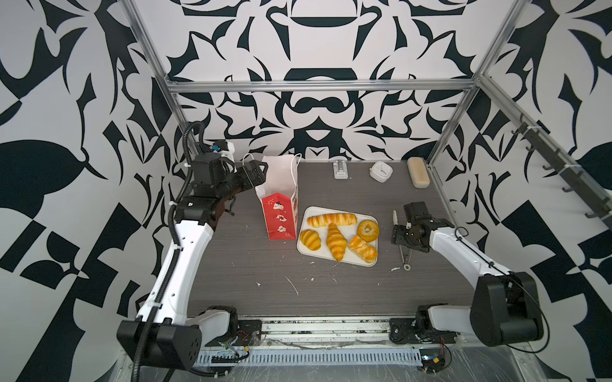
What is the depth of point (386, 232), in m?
0.97
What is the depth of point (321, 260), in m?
0.91
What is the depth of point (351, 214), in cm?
101.3
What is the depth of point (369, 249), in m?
0.89
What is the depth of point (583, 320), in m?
0.59
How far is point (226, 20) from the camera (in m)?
0.79
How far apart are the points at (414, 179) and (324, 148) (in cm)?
45.3
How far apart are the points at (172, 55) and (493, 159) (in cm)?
122.0
